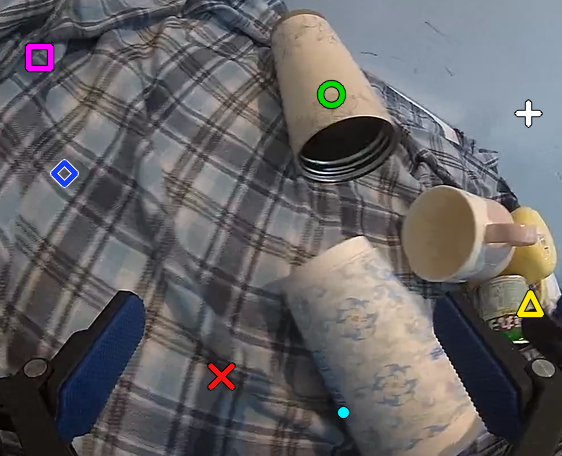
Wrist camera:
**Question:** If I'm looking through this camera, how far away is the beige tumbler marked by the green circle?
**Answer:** 9.0 inches.

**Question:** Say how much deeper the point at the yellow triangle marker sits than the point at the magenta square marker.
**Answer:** 3.6 inches.

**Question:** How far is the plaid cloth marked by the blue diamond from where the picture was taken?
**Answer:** 7.1 inches.

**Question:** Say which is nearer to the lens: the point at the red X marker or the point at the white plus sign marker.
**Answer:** The point at the red X marker.

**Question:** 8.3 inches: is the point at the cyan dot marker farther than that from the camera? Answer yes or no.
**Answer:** No.

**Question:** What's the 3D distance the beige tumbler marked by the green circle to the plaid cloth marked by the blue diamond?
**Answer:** 7.3 inches.

